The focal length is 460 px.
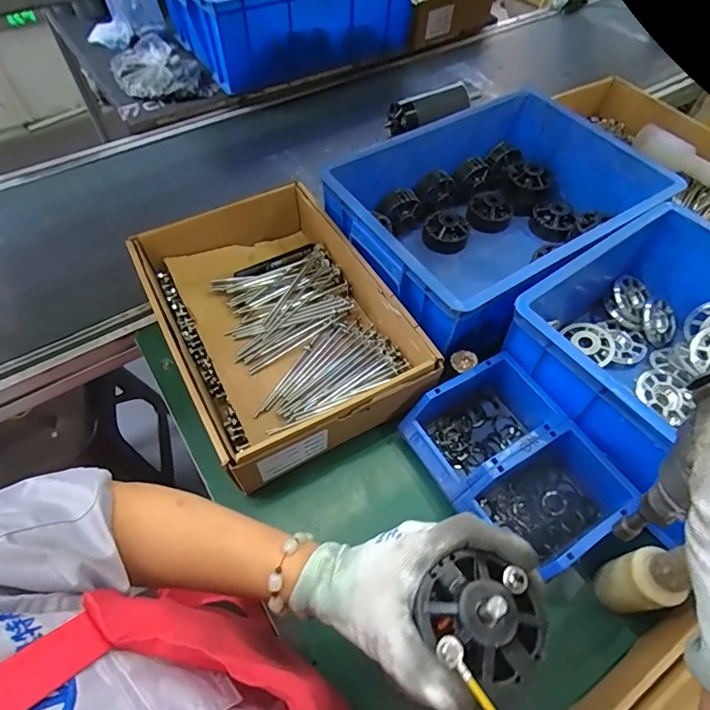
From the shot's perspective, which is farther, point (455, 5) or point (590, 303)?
point (455, 5)

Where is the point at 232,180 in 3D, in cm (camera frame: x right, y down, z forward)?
(-25.7, -36.6, 95.7)

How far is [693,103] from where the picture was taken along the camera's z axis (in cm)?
116.7

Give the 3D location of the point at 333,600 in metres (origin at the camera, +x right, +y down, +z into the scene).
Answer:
(-0.014, 0.160, 0.297)

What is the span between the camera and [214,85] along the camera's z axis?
102.6cm

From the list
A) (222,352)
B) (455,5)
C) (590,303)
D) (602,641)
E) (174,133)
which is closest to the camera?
(602,641)

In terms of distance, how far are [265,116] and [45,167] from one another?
0.443m

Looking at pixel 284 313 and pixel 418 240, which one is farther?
pixel 418 240

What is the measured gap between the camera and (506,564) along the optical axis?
27.6 centimetres

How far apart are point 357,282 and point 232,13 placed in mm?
656

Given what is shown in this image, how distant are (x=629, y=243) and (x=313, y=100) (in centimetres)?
77.9

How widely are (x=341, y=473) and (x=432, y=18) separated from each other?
1.121 metres

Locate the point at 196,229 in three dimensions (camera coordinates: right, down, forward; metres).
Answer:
(-0.224, -0.177, 0.643)

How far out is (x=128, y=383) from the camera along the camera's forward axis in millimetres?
1107

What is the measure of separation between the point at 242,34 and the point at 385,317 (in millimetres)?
719

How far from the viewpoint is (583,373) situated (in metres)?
0.468

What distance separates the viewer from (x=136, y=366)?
1072 mm

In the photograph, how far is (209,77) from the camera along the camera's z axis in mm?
1029

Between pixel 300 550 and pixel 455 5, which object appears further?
pixel 455 5

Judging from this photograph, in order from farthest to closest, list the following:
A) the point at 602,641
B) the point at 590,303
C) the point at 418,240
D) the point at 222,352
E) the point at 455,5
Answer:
the point at 455,5 → the point at 418,240 → the point at 590,303 → the point at 222,352 → the point at 602,641

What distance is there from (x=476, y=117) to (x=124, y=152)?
69.6 cm

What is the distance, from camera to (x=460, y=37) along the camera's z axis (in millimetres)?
1191

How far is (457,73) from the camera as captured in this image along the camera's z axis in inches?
43.44
